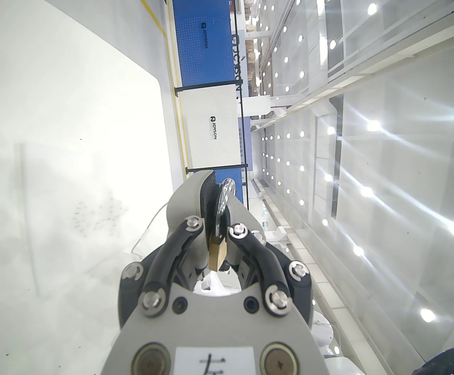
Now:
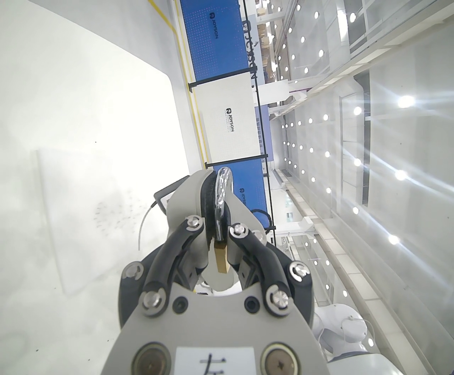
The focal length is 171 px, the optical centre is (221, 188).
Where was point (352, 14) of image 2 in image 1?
[333, 41]
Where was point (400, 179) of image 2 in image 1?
[365, 195]
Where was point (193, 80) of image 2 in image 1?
[180, 85]
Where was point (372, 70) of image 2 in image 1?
[347, 95]
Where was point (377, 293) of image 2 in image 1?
[343, 302]
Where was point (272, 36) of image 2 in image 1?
[258, 53]
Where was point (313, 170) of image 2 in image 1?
[288, 183]
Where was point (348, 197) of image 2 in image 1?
[319, 210]
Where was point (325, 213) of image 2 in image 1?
[297, 224]
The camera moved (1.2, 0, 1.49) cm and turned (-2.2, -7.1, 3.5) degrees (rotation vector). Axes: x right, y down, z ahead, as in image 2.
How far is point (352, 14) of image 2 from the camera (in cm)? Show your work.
Match in image 1: (333, 41)
Lens distortion: too large to triangulate
Depth by eye ≈ 431.9 cm
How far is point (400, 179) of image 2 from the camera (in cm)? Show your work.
Match in image 1: (365, 195)
Lens distortion: too large to triangulate
Depth by eye ≈ 450.1 cm
